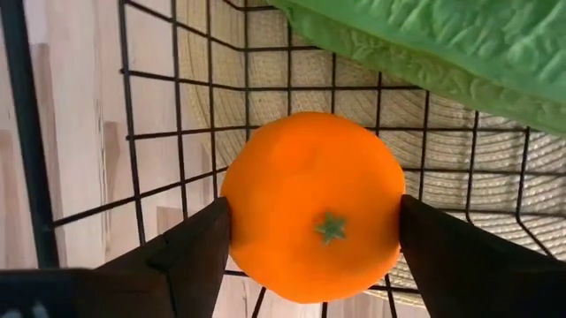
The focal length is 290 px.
Q1. Camera-to-point at (403, 130) range?
A1. around 0.176 m

Q2. What is the depth value of the point at (236, 43)?
A2. around 0.185 m

Q3. Give me the range from the camera to the point at (216, 201).
A3. around 0.099 m

Q4. Between the point at (386, 84) and the point at (421, 245), which is nearer the lens?
A4. the point at (421, 245)

